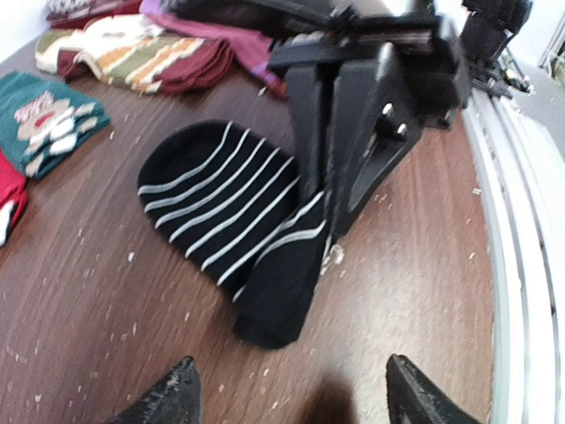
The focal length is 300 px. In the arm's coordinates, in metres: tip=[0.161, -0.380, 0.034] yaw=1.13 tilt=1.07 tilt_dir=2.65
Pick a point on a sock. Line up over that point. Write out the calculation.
Sock: at (218, 189)
Going straight down, the gripper lands at: (288, 379)
Gap right in the picture ≈ -0.040 m
Gap up in the picture ≈ 0.095 m
Picture right, in the arm's axes = (cos(yaw), sin(yaw)) = (cos(1.13), sin(1.13)) = (0.427, 0.904)
Picture up, in the arm's axes = (-sin(yaw), cos(yaw)) = (-0.904, 0.427)
Move = gap right * picture right + gap up * picture up = -0.040 * (0.427, 0.904) + 0.095 * (-0.904, 0.427) = (-0.103, 0.004) m
Target = tip + move = (0.161, -0.380) + (-0.103, 0.004) = (0.058, -0.376) m
Distance to move = sqrt((-0.103)^2 + 0.004^2) = 0.103 m
Lined up already (within 0.02 m)? 0.103 >= 0.02, so no
